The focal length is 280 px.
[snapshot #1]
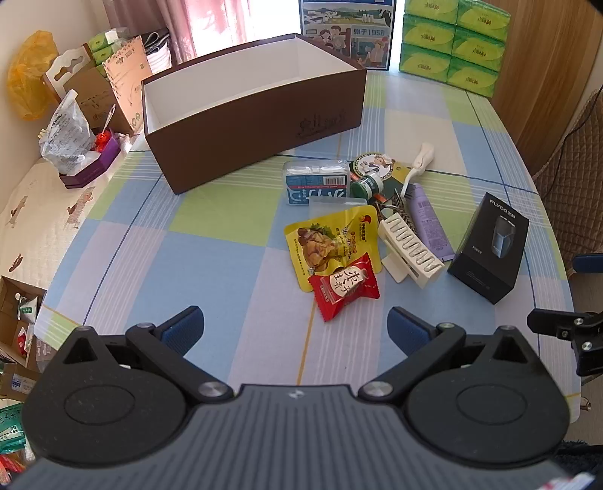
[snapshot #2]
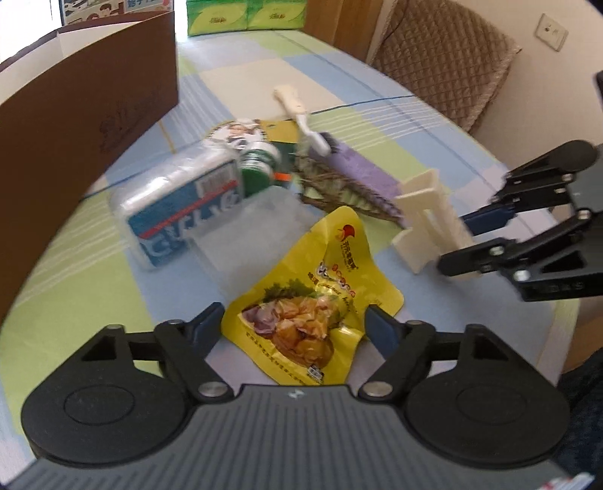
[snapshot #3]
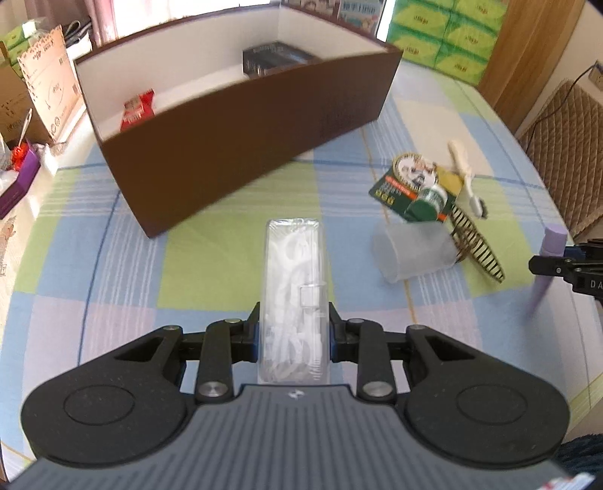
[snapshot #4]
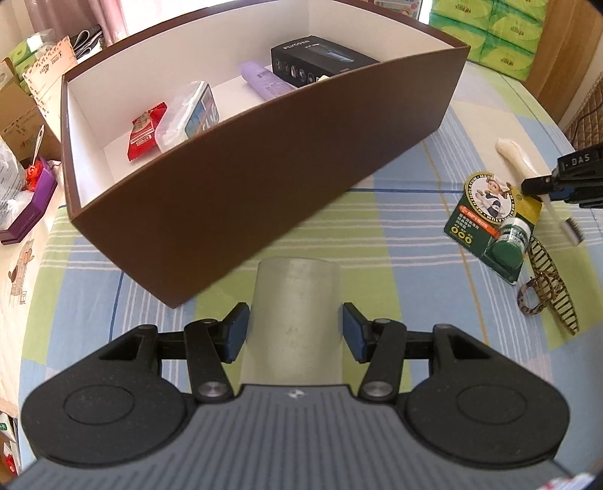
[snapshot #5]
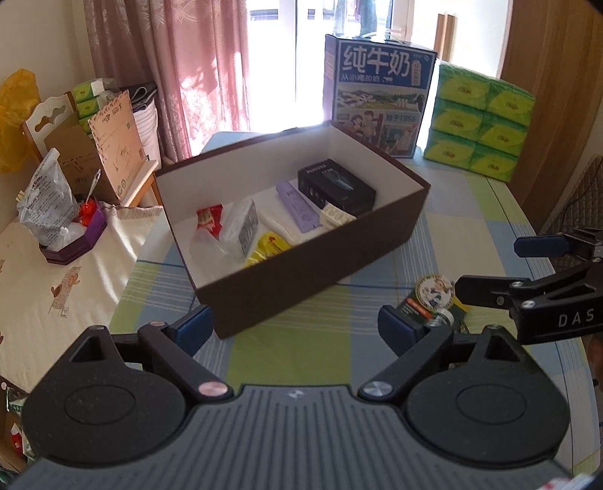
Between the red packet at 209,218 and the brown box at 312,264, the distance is 21 centimeters.
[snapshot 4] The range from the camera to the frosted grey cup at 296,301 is 12 centimeters.
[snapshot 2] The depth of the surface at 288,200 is 19 centimeters.
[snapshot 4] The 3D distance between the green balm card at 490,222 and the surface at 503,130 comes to 20 centimeters.
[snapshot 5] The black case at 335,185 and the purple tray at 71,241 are 87 centimeters apart.
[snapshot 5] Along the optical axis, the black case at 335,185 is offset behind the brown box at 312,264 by 15 centimeters.
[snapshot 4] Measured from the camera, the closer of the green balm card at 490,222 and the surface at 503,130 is the green balm card at 490,222.
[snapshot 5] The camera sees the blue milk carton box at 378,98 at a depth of 51 centimeters.
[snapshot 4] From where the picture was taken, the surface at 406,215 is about 23 centimeters away.
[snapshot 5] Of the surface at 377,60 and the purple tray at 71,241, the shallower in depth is the surface at 377,60.
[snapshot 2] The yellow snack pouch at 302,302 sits 15 centimeters from the camera.
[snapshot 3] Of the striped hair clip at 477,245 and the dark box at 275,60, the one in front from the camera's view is the striped hair clip.
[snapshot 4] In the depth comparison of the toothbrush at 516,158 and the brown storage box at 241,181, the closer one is the brown storage box.
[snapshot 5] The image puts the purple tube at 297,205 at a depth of 48 centimeters.
